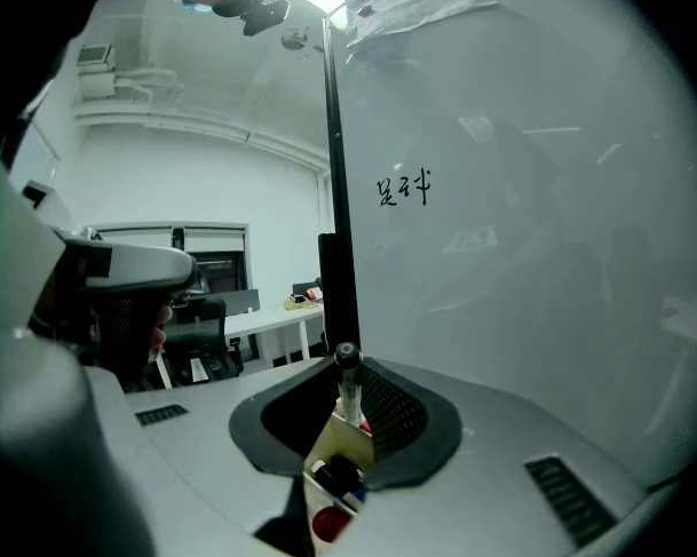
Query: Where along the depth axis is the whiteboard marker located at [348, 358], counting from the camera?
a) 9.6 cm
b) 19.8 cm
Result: a)
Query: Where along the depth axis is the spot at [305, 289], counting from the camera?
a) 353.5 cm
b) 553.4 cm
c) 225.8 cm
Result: c)
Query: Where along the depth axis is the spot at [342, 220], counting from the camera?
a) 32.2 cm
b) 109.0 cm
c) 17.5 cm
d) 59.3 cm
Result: c)
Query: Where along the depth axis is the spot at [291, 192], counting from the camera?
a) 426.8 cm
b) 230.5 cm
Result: b)
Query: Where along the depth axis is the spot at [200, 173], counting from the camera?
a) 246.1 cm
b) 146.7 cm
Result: b)
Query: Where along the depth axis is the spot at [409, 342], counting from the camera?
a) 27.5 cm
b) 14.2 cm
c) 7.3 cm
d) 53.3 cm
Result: b)
